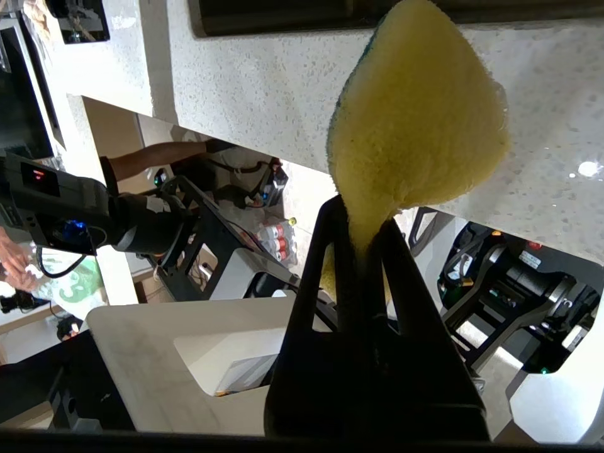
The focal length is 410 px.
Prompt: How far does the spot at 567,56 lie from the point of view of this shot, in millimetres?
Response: It's 162 millimetres away.

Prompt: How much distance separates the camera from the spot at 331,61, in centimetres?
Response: Looks like 27.0 centimetres.

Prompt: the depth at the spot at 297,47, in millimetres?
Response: Its depth is about 292 millimetres.

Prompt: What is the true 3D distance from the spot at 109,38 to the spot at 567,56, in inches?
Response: Close to 25.8 inches.

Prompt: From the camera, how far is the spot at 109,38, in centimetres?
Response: About 62.9 centimetres from the camera.

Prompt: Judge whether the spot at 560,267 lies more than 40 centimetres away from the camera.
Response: yes

